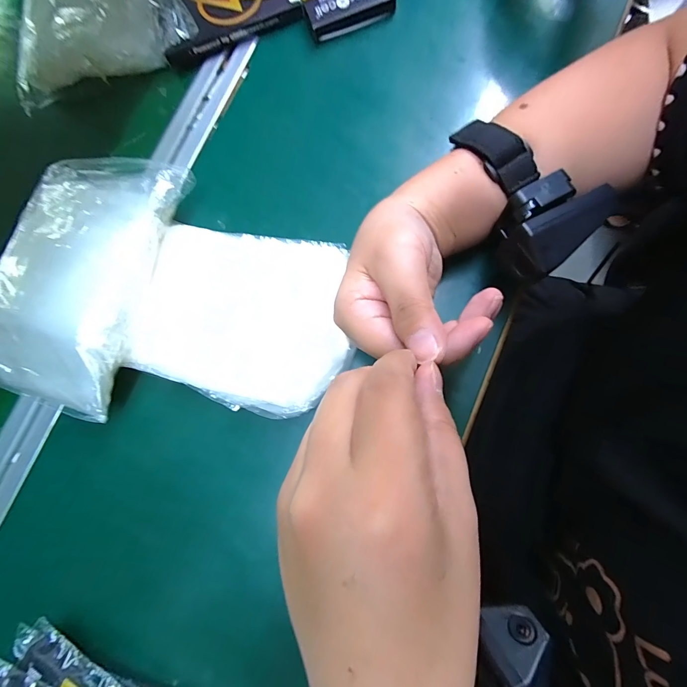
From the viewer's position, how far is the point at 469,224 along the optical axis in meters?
0.21

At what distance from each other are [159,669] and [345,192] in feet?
1.22

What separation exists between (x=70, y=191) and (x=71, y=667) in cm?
32.4

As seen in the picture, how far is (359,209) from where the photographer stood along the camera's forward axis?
27.1 cm

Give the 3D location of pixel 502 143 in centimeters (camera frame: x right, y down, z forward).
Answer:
(9.3, -11.7, 19.8)

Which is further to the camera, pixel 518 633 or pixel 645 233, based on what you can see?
pixel 645 233

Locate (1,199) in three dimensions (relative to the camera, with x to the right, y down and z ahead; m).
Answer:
(-0.587, -0.248, 0.577)

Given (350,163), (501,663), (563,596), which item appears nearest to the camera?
(501,663)

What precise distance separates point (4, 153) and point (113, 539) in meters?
0.68

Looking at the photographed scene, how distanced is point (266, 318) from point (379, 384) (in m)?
0.16

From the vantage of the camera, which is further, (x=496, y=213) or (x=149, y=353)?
(x=149, y=353)

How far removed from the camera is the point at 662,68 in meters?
0.19

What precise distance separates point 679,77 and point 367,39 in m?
0.24

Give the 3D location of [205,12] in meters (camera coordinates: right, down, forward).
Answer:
(-0.128, -0.307, 0.312)

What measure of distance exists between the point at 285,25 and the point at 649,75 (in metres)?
0.30

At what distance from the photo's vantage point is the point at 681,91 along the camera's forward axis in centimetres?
18.3

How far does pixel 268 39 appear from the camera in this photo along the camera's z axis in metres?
0.32

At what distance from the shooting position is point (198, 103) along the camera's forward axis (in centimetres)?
32.0

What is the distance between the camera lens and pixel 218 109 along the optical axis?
314 millimetres

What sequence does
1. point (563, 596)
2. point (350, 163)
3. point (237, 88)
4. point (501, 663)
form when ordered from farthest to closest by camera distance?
point (237, 88), point (350, 163), point (563, 596), point (501, 663)

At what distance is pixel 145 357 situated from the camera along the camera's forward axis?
0.821ft

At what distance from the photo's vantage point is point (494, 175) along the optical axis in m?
0.20

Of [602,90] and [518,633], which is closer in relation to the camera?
[518,633]
